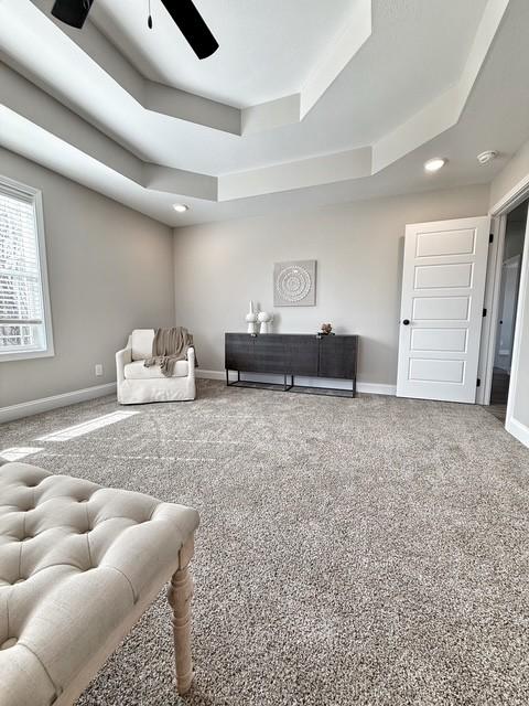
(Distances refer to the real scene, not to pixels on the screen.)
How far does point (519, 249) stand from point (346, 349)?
4.34m

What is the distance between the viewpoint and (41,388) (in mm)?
3076

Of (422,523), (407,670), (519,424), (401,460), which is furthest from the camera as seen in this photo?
(519,424)

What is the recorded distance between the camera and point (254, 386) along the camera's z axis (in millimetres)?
4258

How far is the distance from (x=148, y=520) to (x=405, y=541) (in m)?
1.13

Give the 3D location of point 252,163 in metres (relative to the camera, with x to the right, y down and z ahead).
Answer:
(-0.13, -2.17, 3.43)

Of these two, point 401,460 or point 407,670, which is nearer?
point 407,670

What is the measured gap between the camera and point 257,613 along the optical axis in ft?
3.23

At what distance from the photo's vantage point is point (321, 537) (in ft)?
4.33

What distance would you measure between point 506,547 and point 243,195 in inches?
152

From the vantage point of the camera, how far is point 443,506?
5.06 ft

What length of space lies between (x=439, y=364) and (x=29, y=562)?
3.82 m

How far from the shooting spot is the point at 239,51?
2160mm

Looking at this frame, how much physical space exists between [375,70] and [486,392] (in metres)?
3.23

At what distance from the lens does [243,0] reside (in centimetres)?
183

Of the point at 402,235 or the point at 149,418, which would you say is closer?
the point at 149,418

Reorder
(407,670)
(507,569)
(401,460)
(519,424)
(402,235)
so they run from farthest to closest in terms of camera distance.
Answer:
(402,235) > (519,424) > (401,460) > (507,569) > (407,670)

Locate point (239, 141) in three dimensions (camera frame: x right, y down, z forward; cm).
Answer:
(-25, -210, 296)

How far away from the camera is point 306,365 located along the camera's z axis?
3859 millimetres

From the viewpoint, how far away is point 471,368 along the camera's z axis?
3.34 meters

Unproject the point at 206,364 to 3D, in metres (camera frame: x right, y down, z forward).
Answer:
(-0.95, 0.19, 4.91)

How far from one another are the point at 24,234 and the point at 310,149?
118 inches

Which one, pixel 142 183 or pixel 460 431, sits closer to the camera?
pixel 460 431
